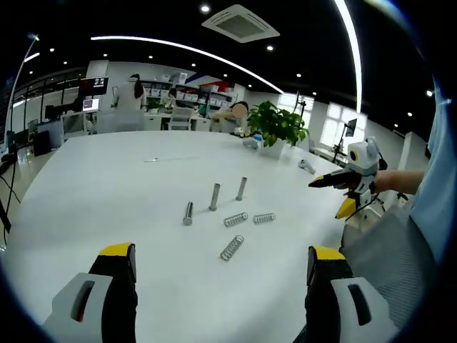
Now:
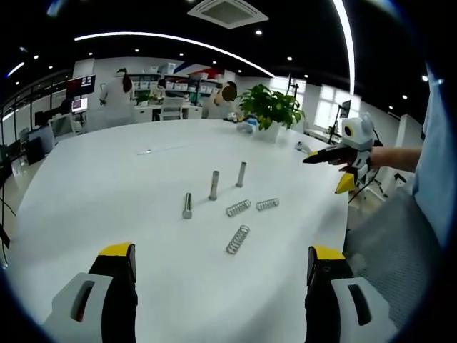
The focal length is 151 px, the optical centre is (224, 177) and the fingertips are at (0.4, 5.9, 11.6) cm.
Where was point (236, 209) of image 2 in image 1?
[234, 221]
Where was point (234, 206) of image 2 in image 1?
[232, 217]
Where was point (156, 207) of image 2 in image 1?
[158, 212]
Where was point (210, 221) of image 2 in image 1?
[208, 229]
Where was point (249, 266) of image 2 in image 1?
[241, 273]
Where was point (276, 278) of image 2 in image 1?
[271, 288]
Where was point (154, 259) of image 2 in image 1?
[153, 259]
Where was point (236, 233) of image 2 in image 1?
[231, 242]
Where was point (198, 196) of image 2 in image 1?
[199, 206]
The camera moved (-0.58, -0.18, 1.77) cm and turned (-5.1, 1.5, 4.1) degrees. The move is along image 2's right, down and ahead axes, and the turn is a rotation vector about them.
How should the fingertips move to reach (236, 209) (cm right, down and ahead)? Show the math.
Same point in image 1: (234, 221)
Lens distortion: small
Without the rotation = (234, 221) rotated by (5.1, -1.5, -4.1) degrees = (232, 206)
Parallax in x = 232 − 236 = -4 px, too small to triangulate
Depth ≈ 26.5 cm
Right of the camera = (x − centre x) × depth ÷ focal length = (236 − 224) × 26.5 ÷ 151 = 2.1 cm
Down from the camera = (y − centre y) × depth ÷ focal length = (209 − 177) × 26.5 ÷ 151 = 5.6 cm
From the fingertips = (right, down, depth) − fingertips = (2.1, 5.6, 26.5) − (0.4, 5.9, 11.6) = (1.7, -0.3, 14.9) cm
If I closed now, would that point be between the fingertips? no
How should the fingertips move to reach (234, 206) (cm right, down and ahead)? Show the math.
Same point in image 1: (232, 217)
Lens distortion: small
Without the rotation = (232, 217) rotated by (5.1, -1.5, -4.1) degrees = (230, 202)
Parallax in x = 230 − 234 = -4 px, too small to triangulate
Depth ≈ 26.7 cm
Right of the camera = (x − centre x) × depth ÷ focal length = (234 − 224) × 26.7 ÷ 151 = 1.8 cm
Down from the camera = (y − centre y) × depth ÷ focal length = (206 − 177) × 26.7 ÷ 151 = 5.1 cm
From the fingertips = (right, down, depth) − fingertips = (1.8, 5.1, 26.7) − (0.4, 5.9, 11.6) = (1.4, -0.8, 15.1) cm
If I closed now, would that point be between the fingertips? no
